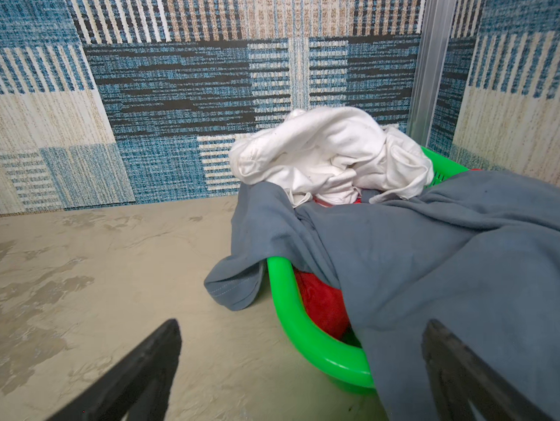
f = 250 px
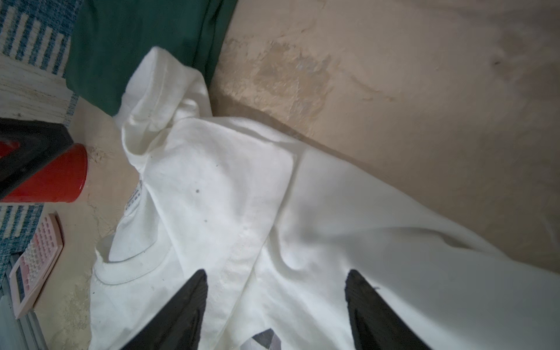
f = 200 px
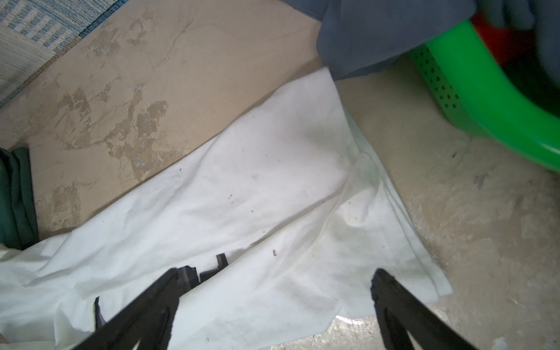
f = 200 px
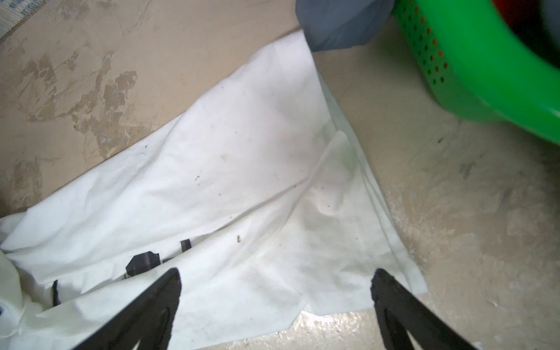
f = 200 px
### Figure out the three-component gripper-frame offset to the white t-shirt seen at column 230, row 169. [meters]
left by 0.042, up by 0.006, forward by 0.108

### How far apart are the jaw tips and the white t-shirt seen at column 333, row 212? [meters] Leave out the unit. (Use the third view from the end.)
0.066

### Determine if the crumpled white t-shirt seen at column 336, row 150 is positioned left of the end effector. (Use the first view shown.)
No.

